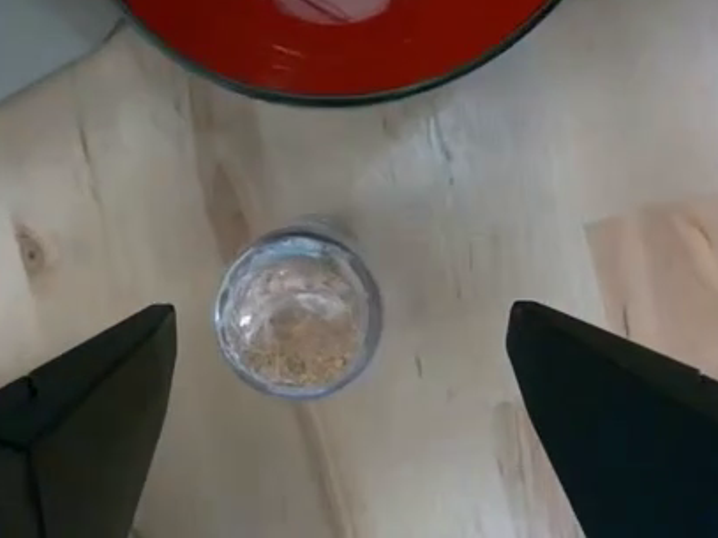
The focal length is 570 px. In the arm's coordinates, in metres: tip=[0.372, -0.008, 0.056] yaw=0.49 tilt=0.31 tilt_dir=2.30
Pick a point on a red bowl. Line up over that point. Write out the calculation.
Red bowl: pixel (332, 2)
Where the gripper would land: (344, 314)
Offset right in the picture ≈ -0.003 m
Offset up in the picture ≈ 0.074 m
Picture right, in the arm's axes = (cos(yaw), sin(yaw)) = (cos(0.49), sin(0.49)) = (0.882, 0.471)
Picture up, in the arm's axes = (-sin(yaw), cos(yaw)) = (-0.471, 0.882)
Move = offset right × picture right + offset up × picture up = -0.003 × (0.882, 0.471) + 0.074 × (-0.471, 0.882) = (-0.037, 0.064) m
New position = tip + move = (0.372, -0.008) + (-0.037, 0.064) = (0.335, 0.056) m
Length of the move = √((-0.037)² + 0.064²) = 0.074 m
Already lined up (within 0.02 m)? 0.074 ≥ 0.02, so no
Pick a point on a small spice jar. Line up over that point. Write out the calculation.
Small spice jar: pixel (297, 311)
Where the gripper would land: (344, 314)
Offset right in the picture ≈ -0.010 m
Offset up in the picture ≈ 0.001 m
Picture right, in the arm's axes = (cos(yaw), sin(yaw)) = (cos(0.49), sin(0.49)) = (0.882, 0.471)
Picture up, in the arm's axes = (-sin(yaw), cos(yaw)) = (-0.471, 0.882)
Move = offset right × picture right + offset up × picture up = -0.010 × (0.882, 0.471) + 0.001 × (-0.471, 0.882) = (-0.009, -0.004) m
New position = tip + move = (0.372, -0.008) + (-0.009, -0.004) = (0.363, -0.012) m
Length of the move = √((-0.009)² + (-0.004)²) = 0.010 m
Already lined up (within 0.02 m)? 0.010 < 0.02, so yes
